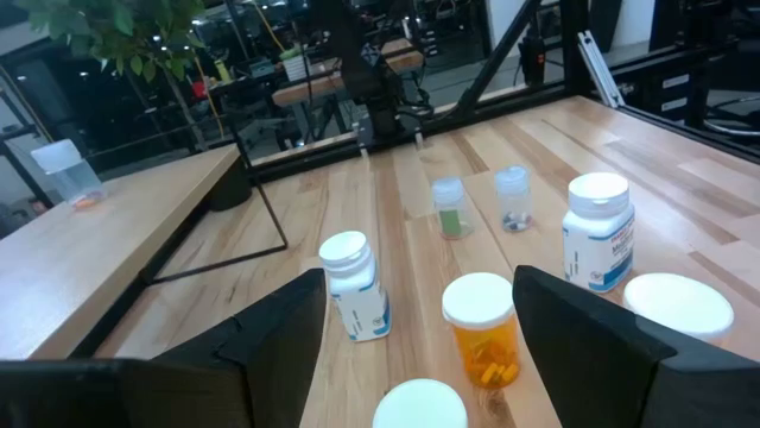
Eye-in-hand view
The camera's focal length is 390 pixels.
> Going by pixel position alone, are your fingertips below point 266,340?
no
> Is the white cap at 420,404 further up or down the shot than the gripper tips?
down
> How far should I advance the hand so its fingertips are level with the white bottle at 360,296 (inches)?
6.4
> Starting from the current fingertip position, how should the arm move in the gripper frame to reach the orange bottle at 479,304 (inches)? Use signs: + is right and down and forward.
+1.8, +2.8, +4.0
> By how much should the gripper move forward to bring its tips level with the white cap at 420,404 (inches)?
1.8
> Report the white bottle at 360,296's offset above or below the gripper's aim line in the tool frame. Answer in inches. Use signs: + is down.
+4.0
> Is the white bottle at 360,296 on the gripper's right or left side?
left
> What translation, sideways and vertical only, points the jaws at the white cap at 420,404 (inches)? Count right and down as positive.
+0.3, +3.6
